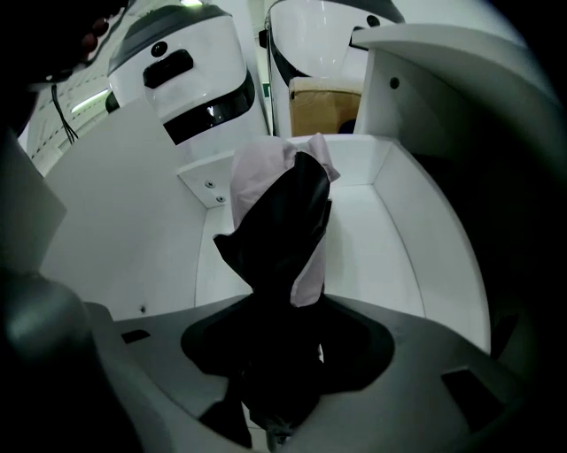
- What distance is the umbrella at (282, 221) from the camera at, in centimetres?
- That's 8.6 centimetres.
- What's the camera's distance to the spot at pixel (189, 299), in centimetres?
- Its depth is about 13.5 centimetres.
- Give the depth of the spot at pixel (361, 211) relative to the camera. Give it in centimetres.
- Roughly 17.2 centimetres from the viewpoint.
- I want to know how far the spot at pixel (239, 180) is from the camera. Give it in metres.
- About 0.093 metres from the camera.
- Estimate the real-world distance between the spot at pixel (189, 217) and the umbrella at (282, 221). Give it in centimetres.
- I'd say 14.9 centimetres.
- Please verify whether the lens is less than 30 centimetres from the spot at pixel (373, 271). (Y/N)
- Y
